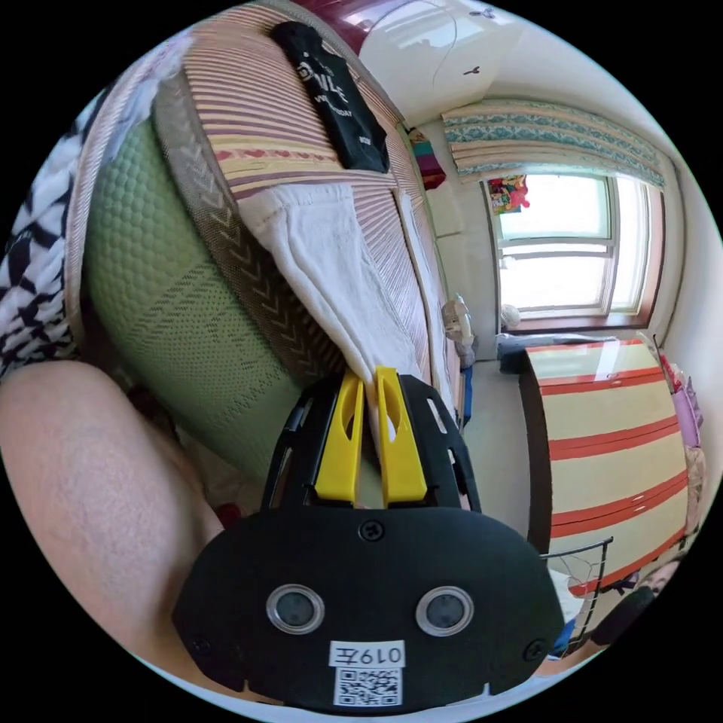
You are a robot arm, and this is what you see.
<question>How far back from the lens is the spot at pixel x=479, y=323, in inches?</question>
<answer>I'd estimate 81.0 inches.</answer>
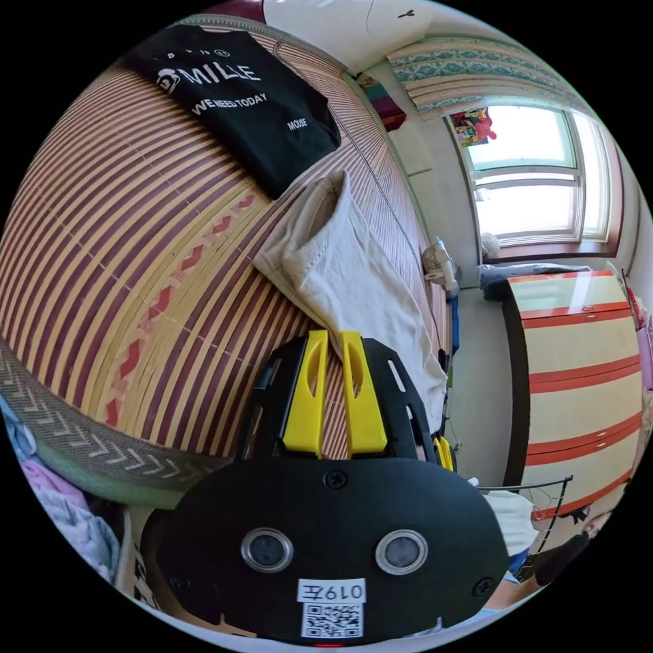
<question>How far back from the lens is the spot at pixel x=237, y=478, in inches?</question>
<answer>I'd estimate 1.8 inches.</answer>
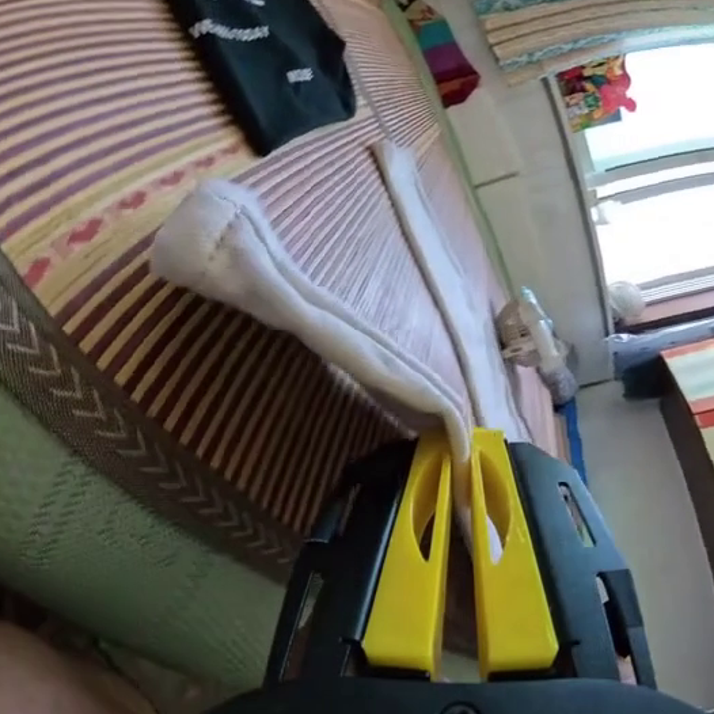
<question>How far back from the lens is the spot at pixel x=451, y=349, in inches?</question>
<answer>I'd estimate 24.2 inches.</answer>
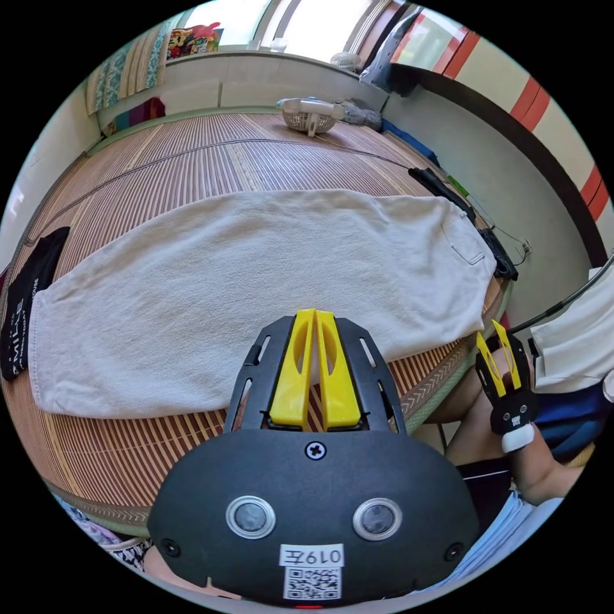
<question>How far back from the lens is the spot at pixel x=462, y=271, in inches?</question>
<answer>I'd estimate 13.4 inches.</answer>
